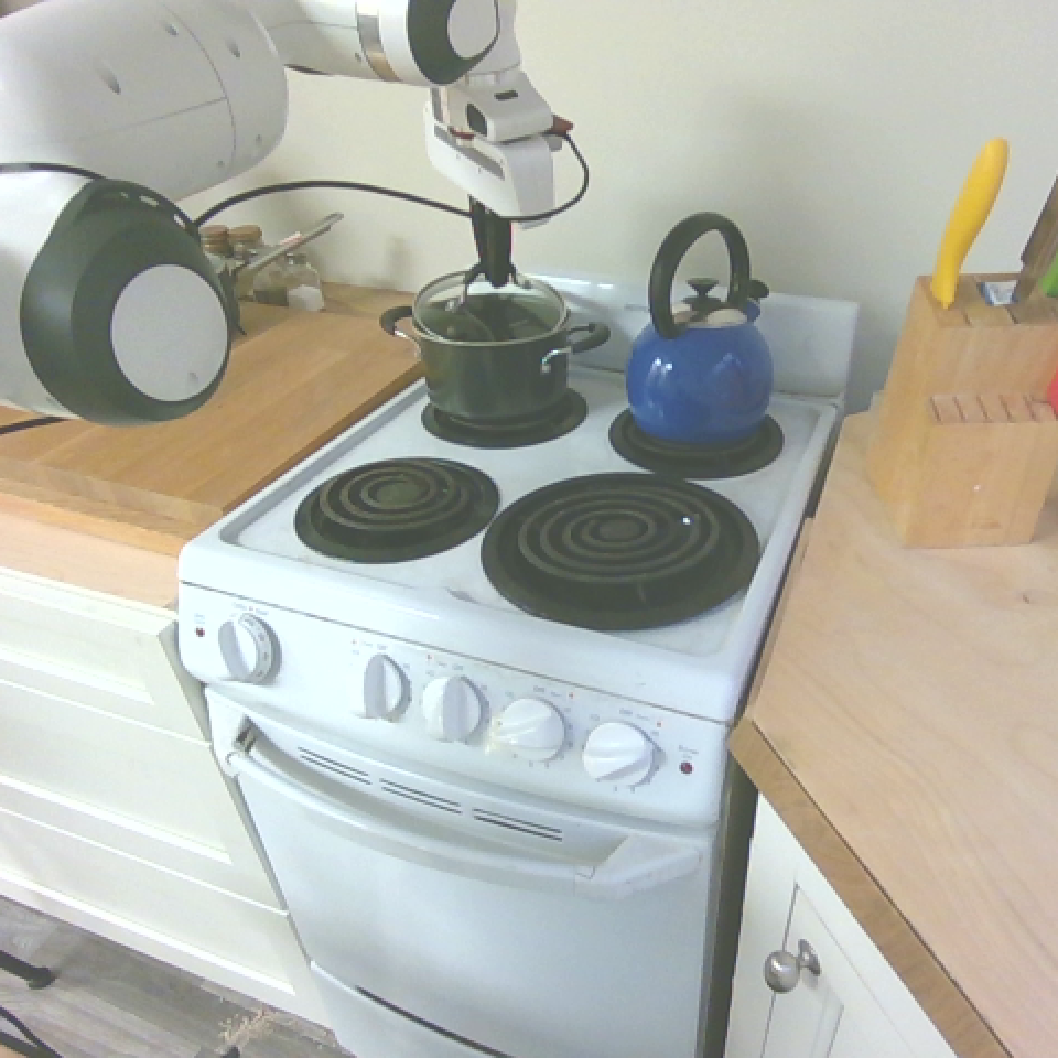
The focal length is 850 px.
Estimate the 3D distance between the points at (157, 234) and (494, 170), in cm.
43.8
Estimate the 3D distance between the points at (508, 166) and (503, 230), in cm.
11.9
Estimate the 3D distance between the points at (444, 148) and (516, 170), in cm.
15.2
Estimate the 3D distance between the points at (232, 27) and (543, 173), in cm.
33.0
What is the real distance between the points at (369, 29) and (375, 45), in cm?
1.1
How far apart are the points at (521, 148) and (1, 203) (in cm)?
44.1
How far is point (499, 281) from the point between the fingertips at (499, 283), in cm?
1.2
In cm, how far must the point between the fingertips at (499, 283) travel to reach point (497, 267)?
2.8
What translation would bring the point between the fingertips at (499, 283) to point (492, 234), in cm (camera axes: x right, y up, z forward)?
0.1, 3.2, -6.0
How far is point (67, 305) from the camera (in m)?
0.383
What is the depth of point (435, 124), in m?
0.856
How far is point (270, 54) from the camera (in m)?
0.498
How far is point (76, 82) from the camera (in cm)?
41.0
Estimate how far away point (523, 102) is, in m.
0.749
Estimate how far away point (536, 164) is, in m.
0.761
